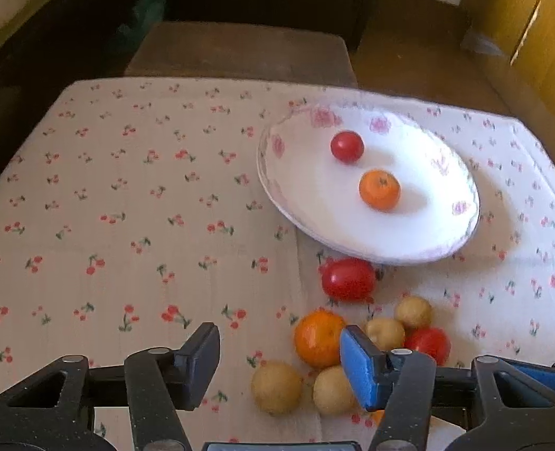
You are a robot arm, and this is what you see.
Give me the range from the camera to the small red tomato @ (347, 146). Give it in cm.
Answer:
32.6 cm
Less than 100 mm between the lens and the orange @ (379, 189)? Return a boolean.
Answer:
False
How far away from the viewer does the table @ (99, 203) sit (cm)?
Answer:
28.3 cm
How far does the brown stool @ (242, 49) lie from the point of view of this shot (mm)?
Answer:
467 mm
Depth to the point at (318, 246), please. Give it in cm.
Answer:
28.7 cm
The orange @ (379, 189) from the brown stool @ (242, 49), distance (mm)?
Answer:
287 mm
